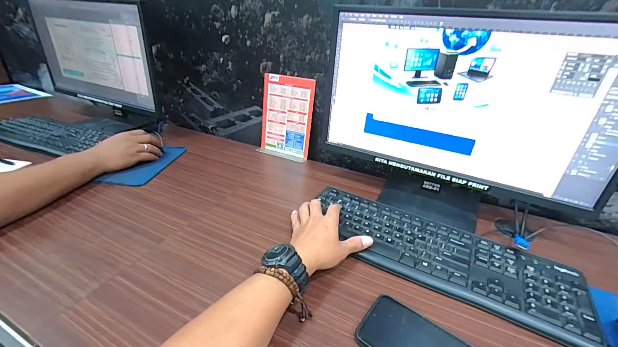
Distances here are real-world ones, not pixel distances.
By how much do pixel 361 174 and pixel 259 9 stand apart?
49.4 centimetres

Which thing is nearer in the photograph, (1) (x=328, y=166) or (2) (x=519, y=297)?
(2) (x=519, y=297)

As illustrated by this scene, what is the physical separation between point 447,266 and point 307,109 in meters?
0.490

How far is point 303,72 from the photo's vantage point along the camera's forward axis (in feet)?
2.343

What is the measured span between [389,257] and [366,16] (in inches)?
16.92

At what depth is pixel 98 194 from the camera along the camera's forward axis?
0.563m

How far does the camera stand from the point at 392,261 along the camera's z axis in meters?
0.433

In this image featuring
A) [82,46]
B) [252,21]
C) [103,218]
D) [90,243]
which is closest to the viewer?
[90,243]

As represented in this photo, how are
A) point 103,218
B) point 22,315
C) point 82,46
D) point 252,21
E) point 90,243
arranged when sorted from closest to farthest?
point 22,315 < point 90,243 < point 103,218 < point 252,21 < point 82,46

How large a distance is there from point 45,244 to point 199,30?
0.642 meters

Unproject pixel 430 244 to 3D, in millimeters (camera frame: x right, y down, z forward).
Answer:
(201, 117, 464)

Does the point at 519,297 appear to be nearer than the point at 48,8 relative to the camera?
Yes

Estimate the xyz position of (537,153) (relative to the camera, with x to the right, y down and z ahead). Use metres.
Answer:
(0.379, -0.034, 0.463)

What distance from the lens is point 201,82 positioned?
87.5 cm

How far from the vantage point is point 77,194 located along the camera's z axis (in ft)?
1.862

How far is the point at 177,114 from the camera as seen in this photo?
989 mm

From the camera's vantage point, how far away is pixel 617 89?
0.391 metres

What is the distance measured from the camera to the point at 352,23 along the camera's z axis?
20.94 inches

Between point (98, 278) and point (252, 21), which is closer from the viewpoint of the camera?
point (98, 278)

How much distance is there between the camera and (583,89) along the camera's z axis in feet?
1.339

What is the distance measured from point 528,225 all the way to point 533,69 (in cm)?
30.1

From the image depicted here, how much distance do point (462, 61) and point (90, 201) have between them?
0.727 meters

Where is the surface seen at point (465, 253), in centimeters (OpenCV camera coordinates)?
(25.0, 12.8, 44.7)
